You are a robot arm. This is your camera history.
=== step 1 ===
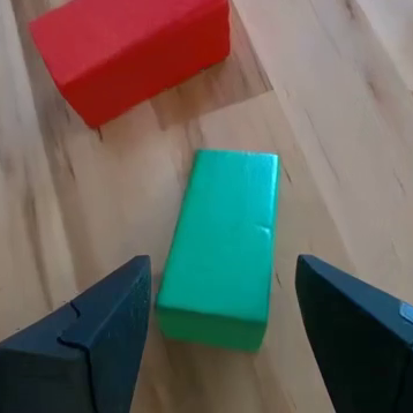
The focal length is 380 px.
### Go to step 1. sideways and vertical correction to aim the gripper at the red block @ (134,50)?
Left by 29 mm; up by 61 mm.

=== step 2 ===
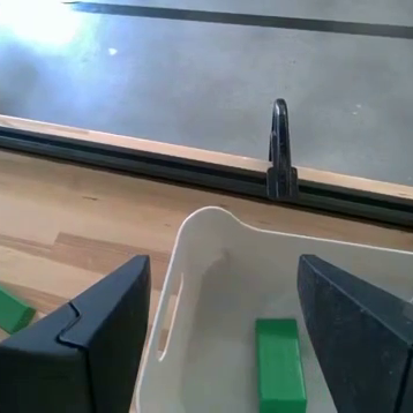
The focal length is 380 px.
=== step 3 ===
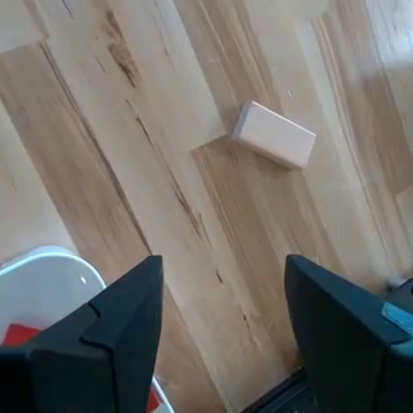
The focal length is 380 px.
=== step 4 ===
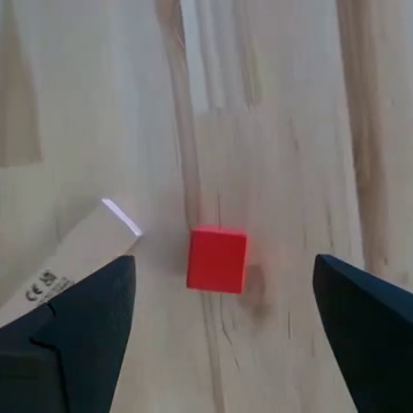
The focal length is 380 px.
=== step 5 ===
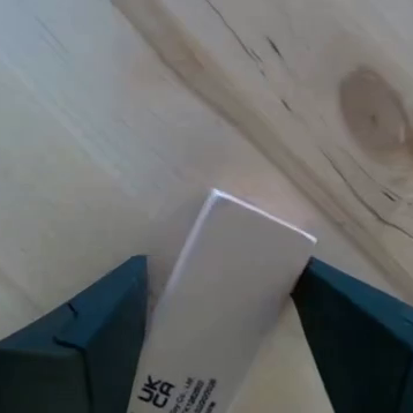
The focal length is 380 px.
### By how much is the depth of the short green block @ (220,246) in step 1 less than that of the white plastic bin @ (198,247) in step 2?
164 mm.

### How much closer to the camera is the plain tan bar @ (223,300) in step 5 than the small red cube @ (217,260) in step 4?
101 mm.

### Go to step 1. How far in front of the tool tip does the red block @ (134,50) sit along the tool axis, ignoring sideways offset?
32 mm.

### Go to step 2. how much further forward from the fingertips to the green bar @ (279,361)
108 mm.

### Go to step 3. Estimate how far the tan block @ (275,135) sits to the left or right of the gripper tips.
Right by 51 mm.

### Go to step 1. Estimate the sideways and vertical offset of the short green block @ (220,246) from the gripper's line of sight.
Left by 2 mm; up by 6 mm.

